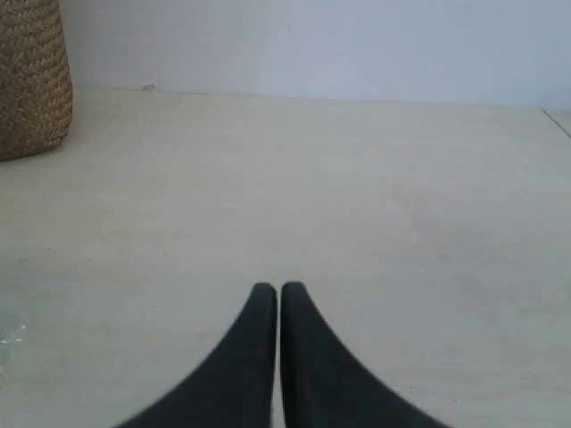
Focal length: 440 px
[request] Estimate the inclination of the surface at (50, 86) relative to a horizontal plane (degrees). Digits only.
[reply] 89
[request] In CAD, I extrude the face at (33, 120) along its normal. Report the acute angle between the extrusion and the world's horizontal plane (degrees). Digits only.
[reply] 1
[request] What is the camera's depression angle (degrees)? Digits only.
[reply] 38
